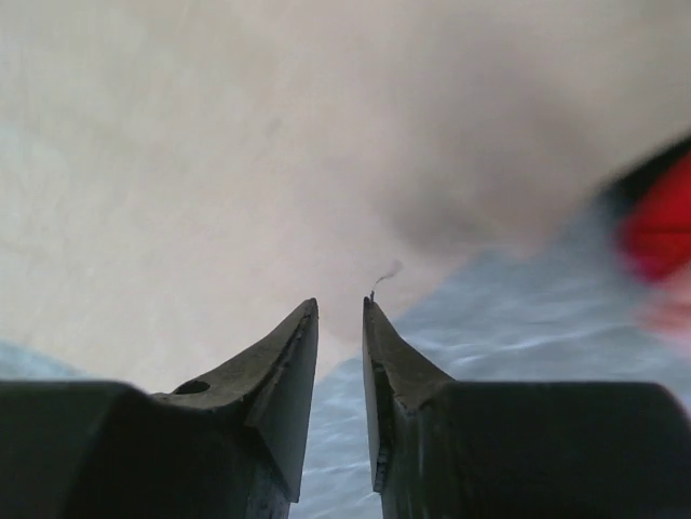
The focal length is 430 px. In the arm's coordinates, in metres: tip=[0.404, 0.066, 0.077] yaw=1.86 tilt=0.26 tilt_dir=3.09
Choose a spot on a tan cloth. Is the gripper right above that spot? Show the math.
Tan cloth: pixel (217, 162)
Spot straight below the gripper: (332, 214)
Error right in the picture ≈ -0.049 m
Error up in the picture ≈ 0.029 m
Picture right, in the arm's axes = (cos(yaw), sin(yaw)) = (cos(1.86), sin(1.86)) = (-0.285, 0.958)
Picture up, in the arm's axes = (-sin(yaw), cos(yaw)) = (-0.958, -0.285)
Move = error right · picture right + error up · picture up = -0.049 · (-0.285, 0.958) + 0.029 · (-0.958, -0.285) = (-0.014, -0.055) m
New position = tip + move = (0.404, 0.066) + (-0.014, -0.055) = (0.390, 0.011) m
Length of the move = √((-0.014)² + (-0.055)²) = 0.057 m
Lined up (within 0.02 m)? 0.057 ≥ 0.02, so no
